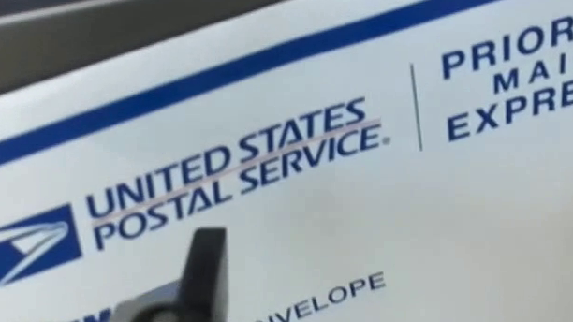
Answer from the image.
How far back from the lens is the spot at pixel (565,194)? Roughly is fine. 9 in
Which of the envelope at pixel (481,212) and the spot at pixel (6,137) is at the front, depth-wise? The spot at pixel (6,137)
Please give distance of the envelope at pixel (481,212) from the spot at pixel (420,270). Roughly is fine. 1 in
